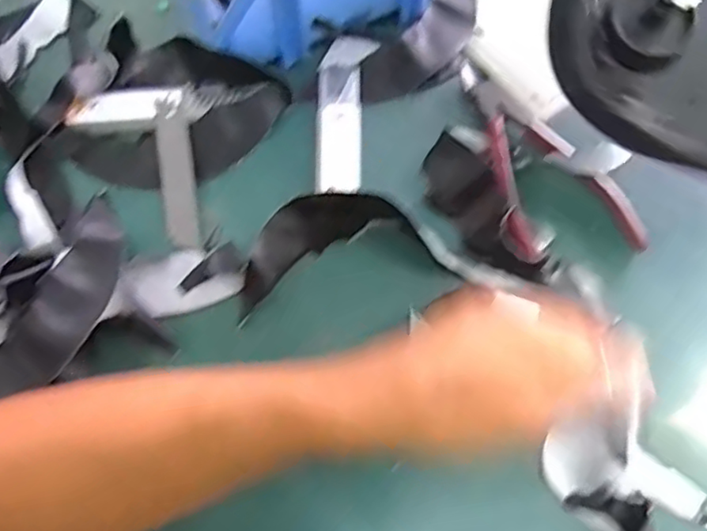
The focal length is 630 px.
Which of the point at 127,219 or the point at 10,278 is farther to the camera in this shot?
the point at 127,219

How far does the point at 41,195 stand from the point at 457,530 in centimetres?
31.4

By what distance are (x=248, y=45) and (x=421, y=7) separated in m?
0.121

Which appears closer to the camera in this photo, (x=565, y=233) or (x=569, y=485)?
(x=569, y=485)

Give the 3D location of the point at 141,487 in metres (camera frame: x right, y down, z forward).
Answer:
(-0.087, 0.091, 0.264)

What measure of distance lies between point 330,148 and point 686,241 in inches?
8.62

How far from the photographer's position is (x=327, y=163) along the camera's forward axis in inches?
15.01

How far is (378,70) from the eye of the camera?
16.28 inches

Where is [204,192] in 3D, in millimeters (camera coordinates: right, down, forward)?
(-93, -46, 394)

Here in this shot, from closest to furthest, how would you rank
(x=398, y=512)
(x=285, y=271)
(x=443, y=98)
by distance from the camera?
(x=398, y=512)
(x=285, y=271)
(x=443, y=98)

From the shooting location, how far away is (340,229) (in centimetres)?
37.6

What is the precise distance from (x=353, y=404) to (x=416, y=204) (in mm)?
167

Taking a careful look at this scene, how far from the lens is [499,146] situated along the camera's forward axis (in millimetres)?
391

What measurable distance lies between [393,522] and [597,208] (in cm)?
21.4

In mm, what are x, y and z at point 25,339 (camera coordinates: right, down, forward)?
(-179, 40, 349)

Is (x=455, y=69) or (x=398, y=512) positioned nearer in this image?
(x=398, y=512)

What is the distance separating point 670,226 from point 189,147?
0.976 ft

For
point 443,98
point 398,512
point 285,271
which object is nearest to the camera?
point 398,512

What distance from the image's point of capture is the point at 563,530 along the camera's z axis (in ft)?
1.061

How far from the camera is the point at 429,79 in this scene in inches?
16.40

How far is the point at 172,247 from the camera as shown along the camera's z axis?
379 mm

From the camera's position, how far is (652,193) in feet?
1.253

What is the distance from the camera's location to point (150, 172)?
402 mm
